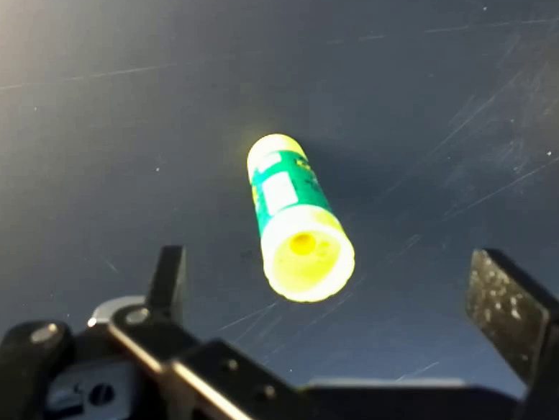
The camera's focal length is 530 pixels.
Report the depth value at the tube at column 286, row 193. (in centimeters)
20.3 centimeters

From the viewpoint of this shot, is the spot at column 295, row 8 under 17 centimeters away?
No

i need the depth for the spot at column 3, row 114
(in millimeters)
262 millimeters

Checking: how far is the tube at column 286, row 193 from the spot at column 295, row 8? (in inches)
4.2 inches

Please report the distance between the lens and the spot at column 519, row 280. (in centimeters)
14.1 centimeters

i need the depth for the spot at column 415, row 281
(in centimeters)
32.7 centimeters

